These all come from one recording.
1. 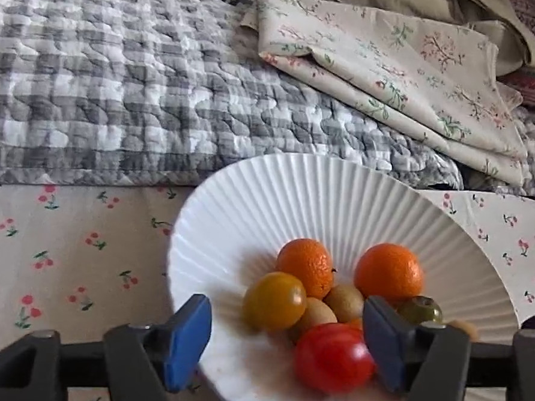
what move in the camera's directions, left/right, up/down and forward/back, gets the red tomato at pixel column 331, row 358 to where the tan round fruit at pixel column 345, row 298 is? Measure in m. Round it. 0.01 metres right, 0.02 metres up, 0.05 metres forward
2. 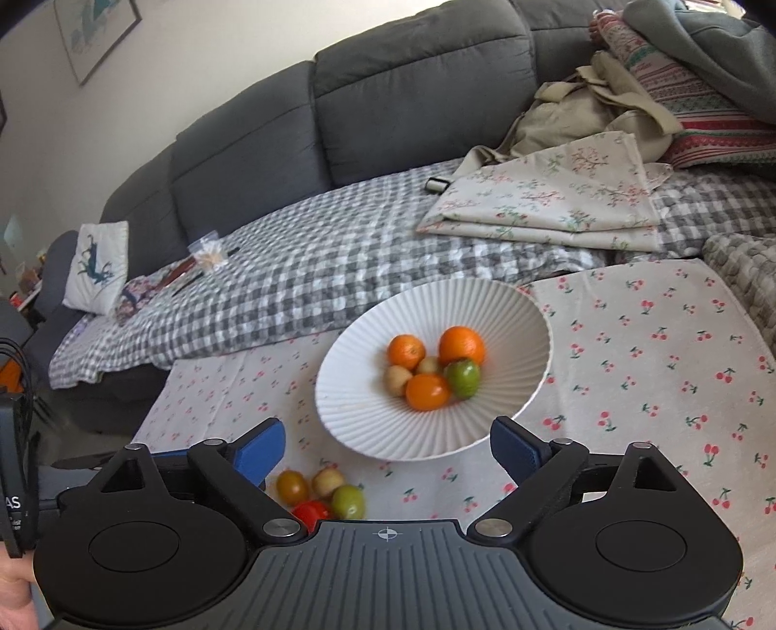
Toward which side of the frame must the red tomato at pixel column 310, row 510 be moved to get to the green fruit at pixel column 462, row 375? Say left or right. right
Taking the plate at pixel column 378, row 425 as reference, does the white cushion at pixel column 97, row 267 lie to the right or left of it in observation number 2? left
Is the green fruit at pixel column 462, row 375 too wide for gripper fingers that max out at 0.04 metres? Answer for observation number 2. no
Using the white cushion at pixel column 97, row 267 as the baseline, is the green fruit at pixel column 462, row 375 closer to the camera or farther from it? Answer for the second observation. closer
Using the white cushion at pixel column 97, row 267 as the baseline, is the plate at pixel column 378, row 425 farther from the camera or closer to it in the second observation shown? closer
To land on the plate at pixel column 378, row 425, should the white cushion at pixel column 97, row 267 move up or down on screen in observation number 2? down
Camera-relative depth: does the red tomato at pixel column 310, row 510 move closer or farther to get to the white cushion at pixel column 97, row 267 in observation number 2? farther
